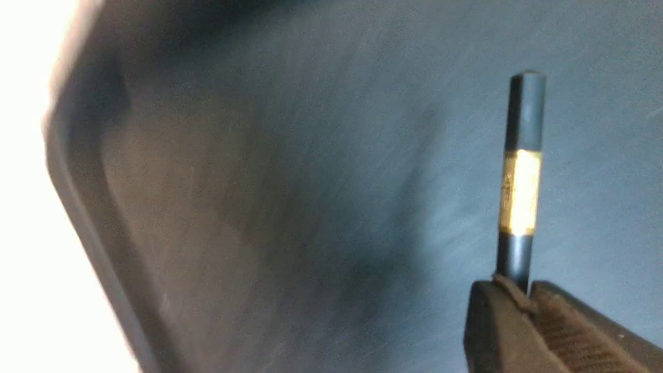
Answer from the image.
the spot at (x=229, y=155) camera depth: 6.7 inches
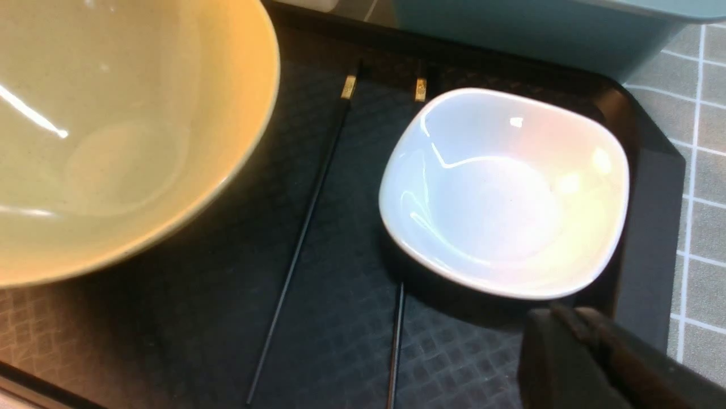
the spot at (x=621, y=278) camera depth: 10.4 inches
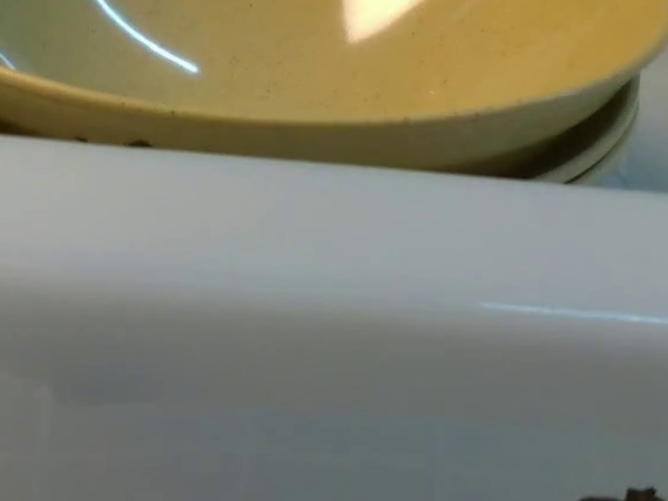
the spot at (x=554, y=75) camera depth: 13.0 inches
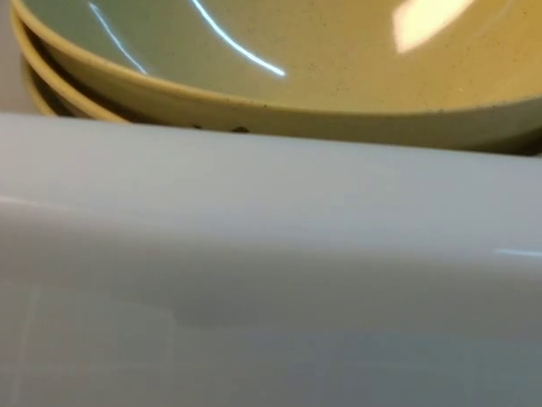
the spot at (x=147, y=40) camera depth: 13.9 inches
